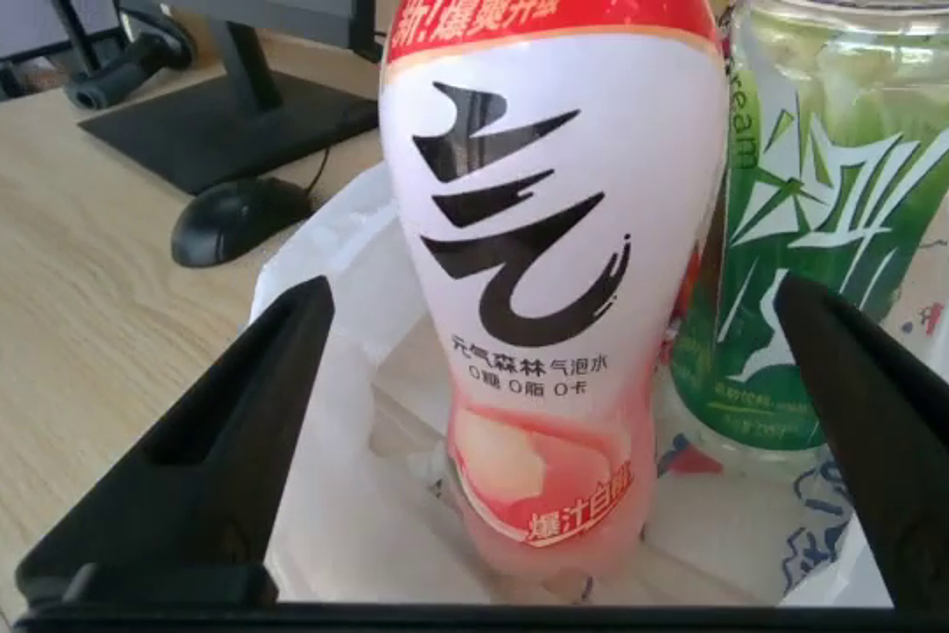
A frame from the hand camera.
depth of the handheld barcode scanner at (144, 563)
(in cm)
about 6.0 cm
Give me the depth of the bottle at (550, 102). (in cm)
about 7.6 cm
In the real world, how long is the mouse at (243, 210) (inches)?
about 3.3 in
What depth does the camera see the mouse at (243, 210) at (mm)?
about 347 mm
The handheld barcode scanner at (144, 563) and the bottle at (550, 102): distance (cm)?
about 7.2 cm
